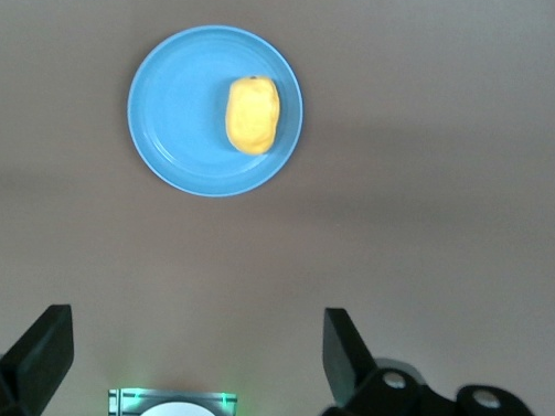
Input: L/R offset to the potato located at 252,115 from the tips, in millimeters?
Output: Roughly 37 mm to the right for the potato located at 252,115.
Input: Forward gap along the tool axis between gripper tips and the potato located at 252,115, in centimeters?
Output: 30.8 cm ahead.
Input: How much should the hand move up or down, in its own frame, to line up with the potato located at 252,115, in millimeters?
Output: The up/down offset of the potato located at 252,115 from the tool axis, in the tool frame, is 75 mm up.
